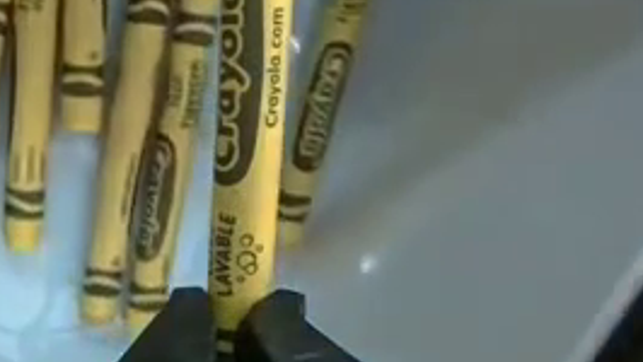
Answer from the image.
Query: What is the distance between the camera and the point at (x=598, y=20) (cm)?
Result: About 13.9cm
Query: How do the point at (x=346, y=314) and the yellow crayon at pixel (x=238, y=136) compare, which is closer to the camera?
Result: The yellow crayon at pixel (x=238, y=136)
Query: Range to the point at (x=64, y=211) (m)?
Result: About 0.166m
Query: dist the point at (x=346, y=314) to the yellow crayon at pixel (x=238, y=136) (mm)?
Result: About 71mm
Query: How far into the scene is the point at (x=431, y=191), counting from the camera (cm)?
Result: About 15.5cm
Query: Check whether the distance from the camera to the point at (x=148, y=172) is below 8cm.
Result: No
